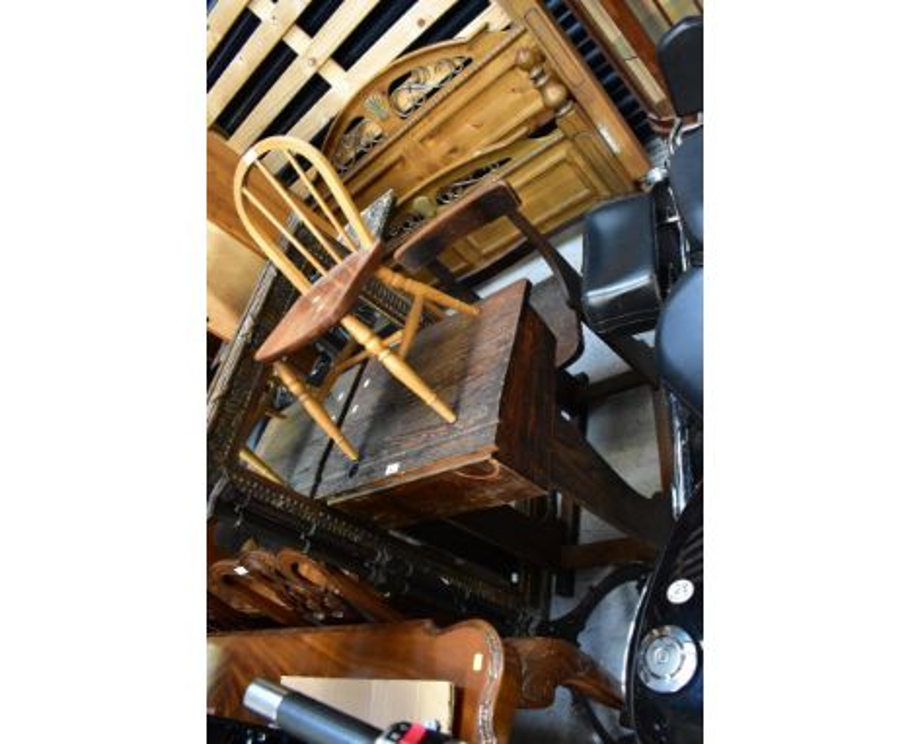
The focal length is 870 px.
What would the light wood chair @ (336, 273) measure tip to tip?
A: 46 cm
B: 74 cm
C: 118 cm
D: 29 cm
B
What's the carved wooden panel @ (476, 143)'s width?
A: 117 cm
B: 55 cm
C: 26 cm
A
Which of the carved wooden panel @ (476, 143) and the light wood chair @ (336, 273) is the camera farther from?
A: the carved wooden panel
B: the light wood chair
A
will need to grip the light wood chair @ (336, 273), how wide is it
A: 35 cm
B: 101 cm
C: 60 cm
A
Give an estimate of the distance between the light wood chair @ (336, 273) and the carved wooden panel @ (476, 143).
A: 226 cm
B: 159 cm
B
